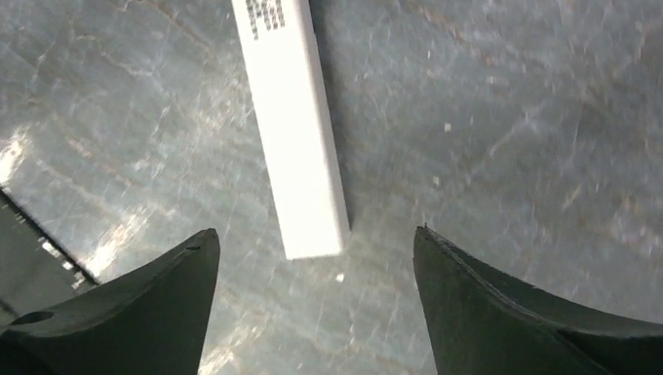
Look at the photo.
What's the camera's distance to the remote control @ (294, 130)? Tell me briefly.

Depth: 187 millimetres.

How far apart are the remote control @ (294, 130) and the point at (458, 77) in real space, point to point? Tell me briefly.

77 millimetres or so.

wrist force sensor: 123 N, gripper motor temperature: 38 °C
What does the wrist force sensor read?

123 N

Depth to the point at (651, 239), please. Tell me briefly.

Approximately 196 millimetres.

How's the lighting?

Bright light reflects off the glossy surface, leaving many small pale glints.

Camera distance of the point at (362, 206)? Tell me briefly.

The point at (362, 206) sits about 216 millimetres away.

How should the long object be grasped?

Close the fingers gently across its narrow sides, away from the end with the dark markings.

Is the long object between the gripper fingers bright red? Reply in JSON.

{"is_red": false, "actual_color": "white"}

